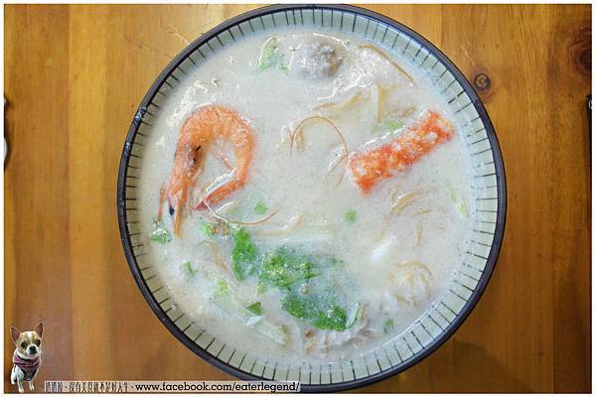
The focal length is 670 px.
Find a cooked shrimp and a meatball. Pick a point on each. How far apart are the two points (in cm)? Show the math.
Cooked shrimp: pixel (196, 152), depth ~ 35.9 cm
Meatball: pixel (318, 60), depth ~ 35.6 cm
Gap across the image ~ 8.2 cm
Depth gap = 35.9 - 35.6 = 0.3 cm
Straight-line distance = sqrt(gap across the image**2 + depth gap**2) = sqrt(8.2**2 + 0.3**2) = 8.2 cm
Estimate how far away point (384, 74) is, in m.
0.36
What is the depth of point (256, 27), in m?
0.35
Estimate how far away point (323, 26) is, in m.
0.36
